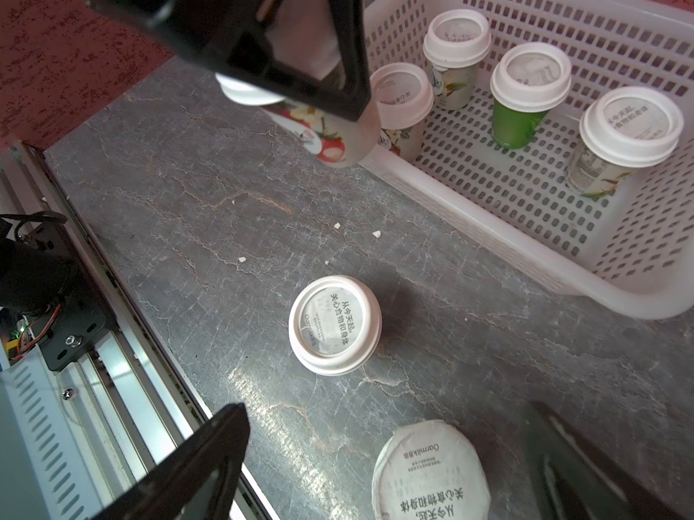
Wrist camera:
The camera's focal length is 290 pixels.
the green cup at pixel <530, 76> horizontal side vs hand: Right
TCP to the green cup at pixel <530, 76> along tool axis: 10.6 inches
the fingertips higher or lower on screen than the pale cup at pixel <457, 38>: Lower
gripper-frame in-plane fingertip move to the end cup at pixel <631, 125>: Right 8.5 inches, then up 2.7 inches
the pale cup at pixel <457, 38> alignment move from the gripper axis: Right 3.3 inches, then up 5.6 inches
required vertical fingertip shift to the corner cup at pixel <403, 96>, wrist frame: Up 3.5 inches
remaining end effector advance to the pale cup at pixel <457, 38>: 12.7 inches
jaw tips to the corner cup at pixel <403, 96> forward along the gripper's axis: 11.0 inches
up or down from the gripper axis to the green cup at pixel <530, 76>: Up
